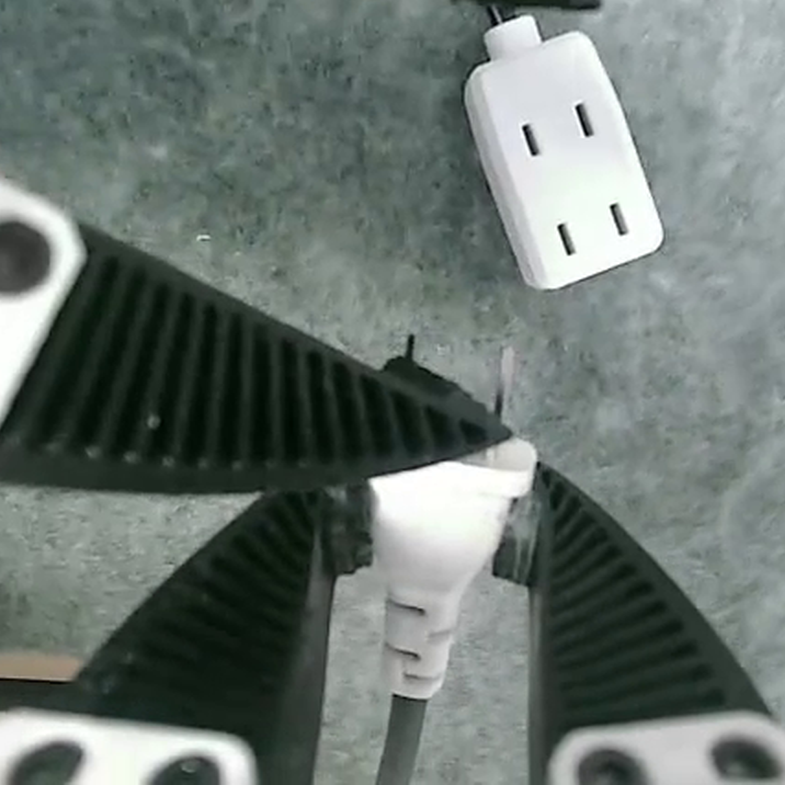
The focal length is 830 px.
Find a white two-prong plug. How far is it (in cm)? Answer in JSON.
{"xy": [431, 528], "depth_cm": 12.2}
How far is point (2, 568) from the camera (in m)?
0.204
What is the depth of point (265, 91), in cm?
19.1
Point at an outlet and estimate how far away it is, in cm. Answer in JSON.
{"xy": [563, 160], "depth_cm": 18.4}
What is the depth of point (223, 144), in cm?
19.2
